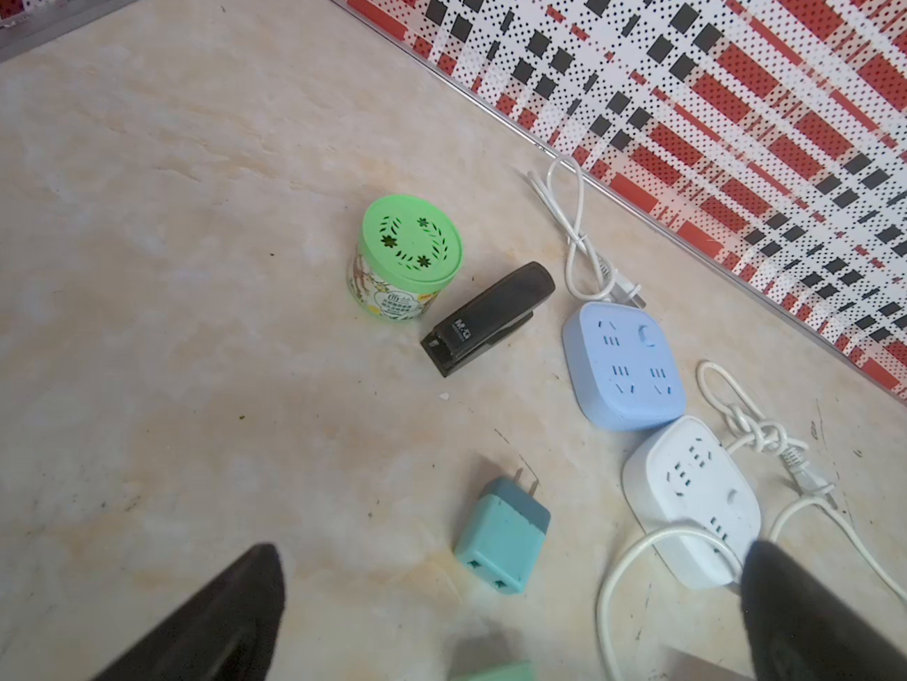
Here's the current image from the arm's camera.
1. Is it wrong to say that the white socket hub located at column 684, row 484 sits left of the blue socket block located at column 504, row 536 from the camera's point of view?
yes
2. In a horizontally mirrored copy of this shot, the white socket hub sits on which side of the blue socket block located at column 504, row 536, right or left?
left
